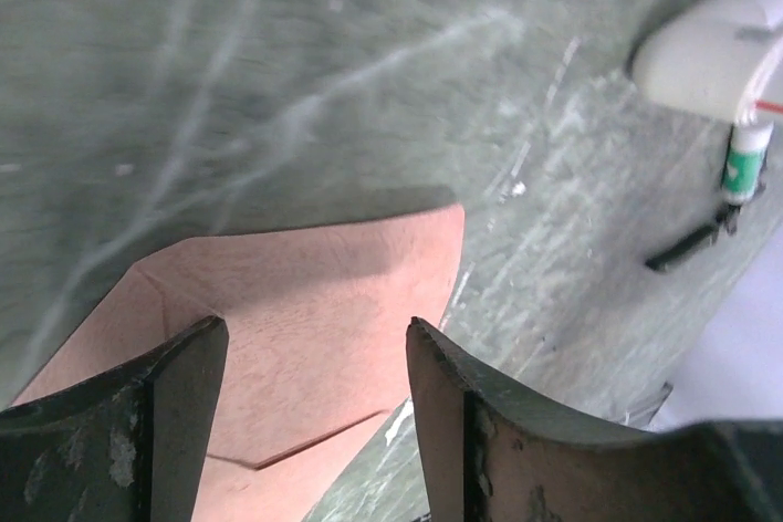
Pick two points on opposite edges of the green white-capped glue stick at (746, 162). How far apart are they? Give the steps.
Physical size ≈ 2.4 cm
Endpoints: (726, 157), (762, 166)
Apparent size = √((762 − 726)² + (166 − 157)²) = 37 px
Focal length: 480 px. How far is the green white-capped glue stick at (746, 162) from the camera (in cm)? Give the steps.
Depth = focal length × physical size / apparent size = 480 × 2.4 / 37 = 31.1 cm
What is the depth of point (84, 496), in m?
0.066
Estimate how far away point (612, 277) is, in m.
0.333
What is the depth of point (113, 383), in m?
0.090
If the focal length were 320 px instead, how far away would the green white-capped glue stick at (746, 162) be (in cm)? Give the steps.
Depth = focal length × physical size / apparent size = 320 × 2.4 / 37 = 20.8 cm
